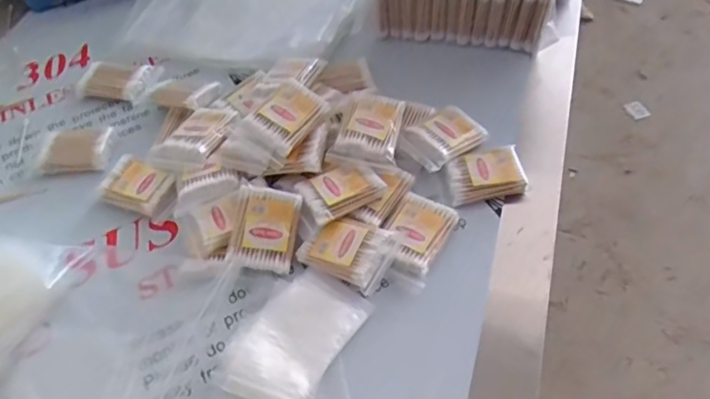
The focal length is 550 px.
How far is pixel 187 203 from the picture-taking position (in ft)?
1.664

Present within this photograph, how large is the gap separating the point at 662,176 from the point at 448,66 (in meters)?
0.667

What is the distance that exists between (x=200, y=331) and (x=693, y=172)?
1.081 metres

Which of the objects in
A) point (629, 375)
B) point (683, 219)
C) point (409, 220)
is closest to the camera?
point (409, 220)

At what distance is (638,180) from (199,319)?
3.170 ft

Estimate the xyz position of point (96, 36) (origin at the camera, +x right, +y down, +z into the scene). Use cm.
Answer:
(-34.0, -21.4, 72.2)

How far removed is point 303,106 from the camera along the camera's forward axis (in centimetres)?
52.9

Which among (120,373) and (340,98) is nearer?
(120,373)

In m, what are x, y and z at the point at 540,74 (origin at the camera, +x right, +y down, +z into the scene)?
(0.222, -0.150, 0.657)

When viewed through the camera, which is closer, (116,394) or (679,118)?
(116,394)

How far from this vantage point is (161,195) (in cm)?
54.1

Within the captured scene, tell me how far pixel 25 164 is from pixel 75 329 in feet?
0.723

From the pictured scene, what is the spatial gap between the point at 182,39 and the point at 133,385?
1.439ft

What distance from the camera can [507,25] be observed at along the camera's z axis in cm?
63.9

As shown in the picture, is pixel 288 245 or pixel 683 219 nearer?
pixel 288 245

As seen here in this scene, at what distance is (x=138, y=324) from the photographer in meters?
0.478

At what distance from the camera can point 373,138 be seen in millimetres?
529

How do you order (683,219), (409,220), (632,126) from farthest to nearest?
(632,126)
(683,219)
(409,220)

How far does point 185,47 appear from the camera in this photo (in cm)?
69.2

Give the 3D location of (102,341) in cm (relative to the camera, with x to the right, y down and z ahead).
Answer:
(-21.5, 12.1, 46.8)

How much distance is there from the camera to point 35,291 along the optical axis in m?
0.488

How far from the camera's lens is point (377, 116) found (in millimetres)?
544

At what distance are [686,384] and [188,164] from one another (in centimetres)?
83.0
